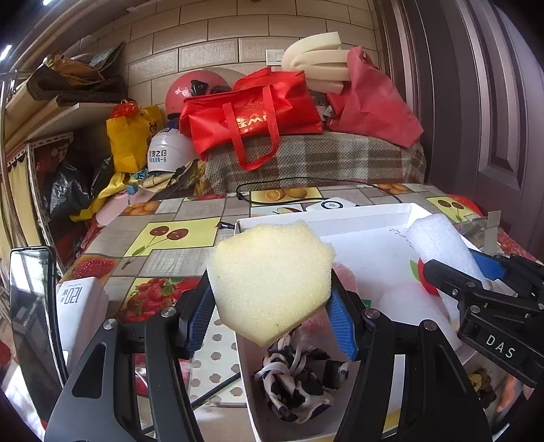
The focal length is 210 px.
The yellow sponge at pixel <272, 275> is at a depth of 9.7 cm.
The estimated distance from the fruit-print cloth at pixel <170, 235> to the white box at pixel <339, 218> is 27.9 cm.
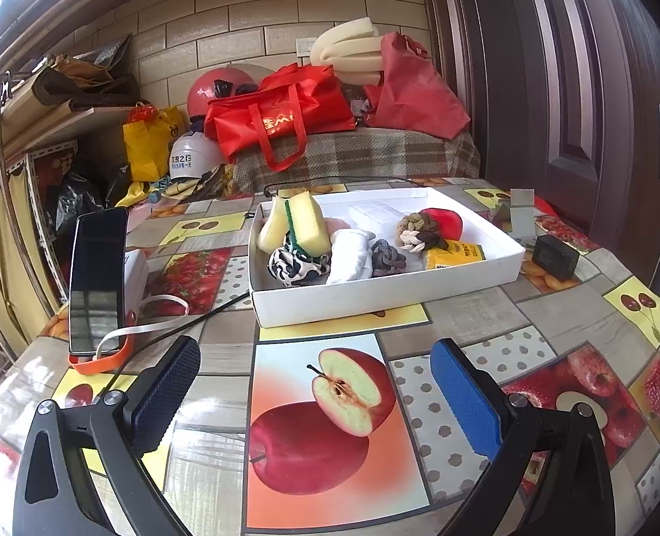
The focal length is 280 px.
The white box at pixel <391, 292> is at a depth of 24.3 cm.
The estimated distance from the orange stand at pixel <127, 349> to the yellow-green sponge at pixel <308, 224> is 21.3 cm.
